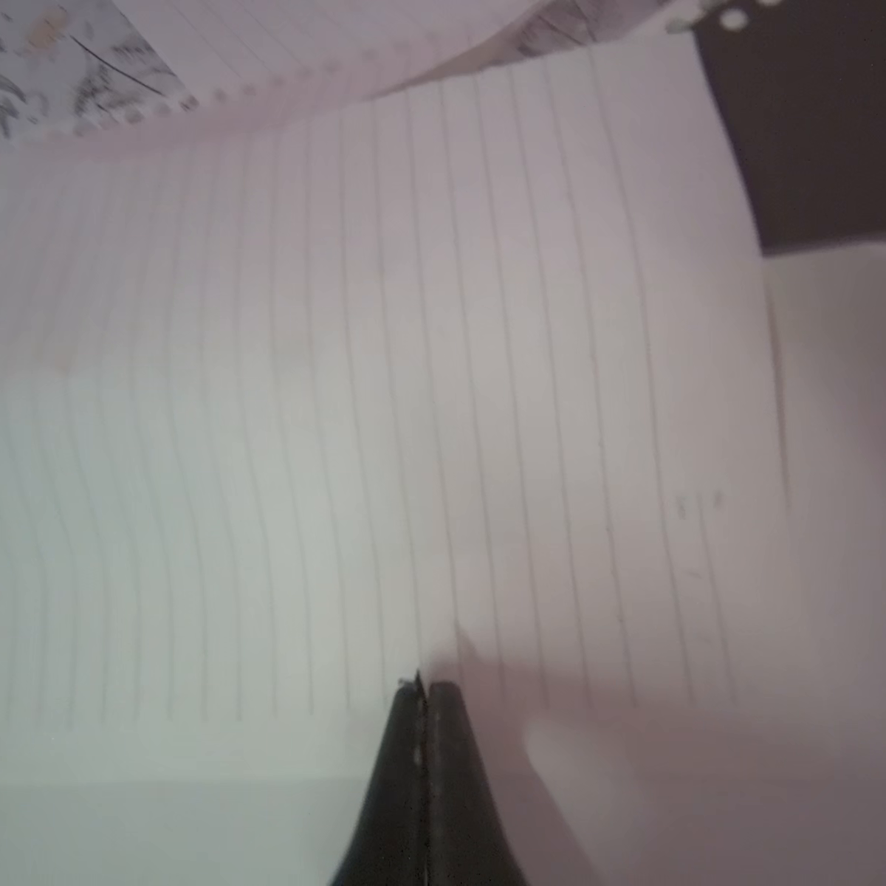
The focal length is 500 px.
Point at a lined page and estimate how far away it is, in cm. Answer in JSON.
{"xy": [326, 398], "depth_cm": 10.3}
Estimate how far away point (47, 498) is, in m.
0.11
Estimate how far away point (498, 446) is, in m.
0.10
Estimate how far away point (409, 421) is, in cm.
10.2
